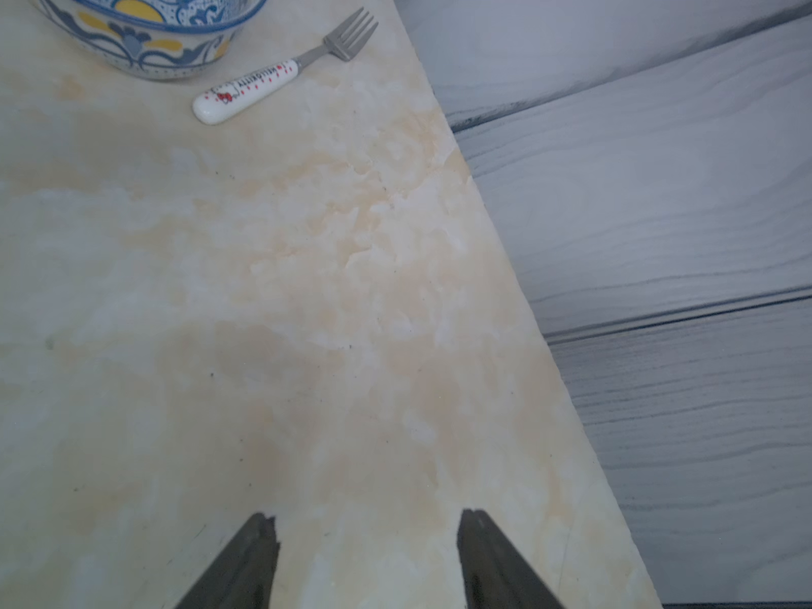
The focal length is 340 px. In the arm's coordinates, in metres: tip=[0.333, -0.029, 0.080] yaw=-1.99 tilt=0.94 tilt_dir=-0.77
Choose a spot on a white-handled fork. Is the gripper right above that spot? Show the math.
White-handled fork: pixel (270, 79)
Going straight down, the gripper lands at: (304, 495)
Error right in the image ≈ -0.045 m
Error up in the image ≈ 0.219 m
Image right, in the arm's axes = (cos(yaw), sin(yaw)) = (cos(-1.99), sin(-1.99)) = (-0.407, -0.913)
Image up, in the arm's axes = (-sin(yaw), cos(yaw)) = (0.913, -0.407)
Move = error right × image right + error up × image up = -0.045 × (-0.407, -0.913) + 0.219 × (0.913, -0.407) = (0.218, -0.048) m
Target = tip + move = (0.333, -0.029) + (0.218, -0.048) = (0.551, -0.077) m
Length of the move = √(0.218² + (-0.048)²) = 0.223 m
Lined up (within 0.02 m)? 0.223 ≥ 0.02, so no
